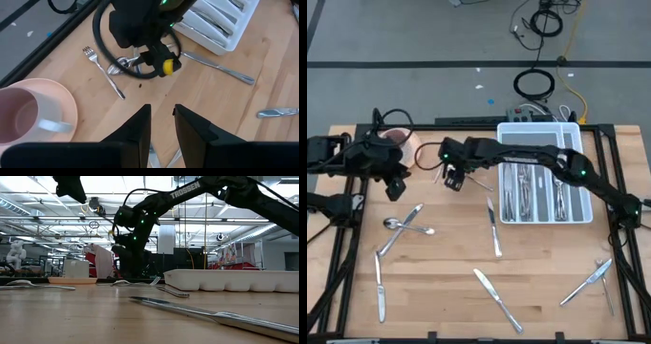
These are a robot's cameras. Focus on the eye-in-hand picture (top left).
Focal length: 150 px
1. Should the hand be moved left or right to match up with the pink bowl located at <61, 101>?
left
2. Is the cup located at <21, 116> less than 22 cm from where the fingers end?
nope
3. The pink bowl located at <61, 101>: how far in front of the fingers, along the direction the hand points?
20.5 cm
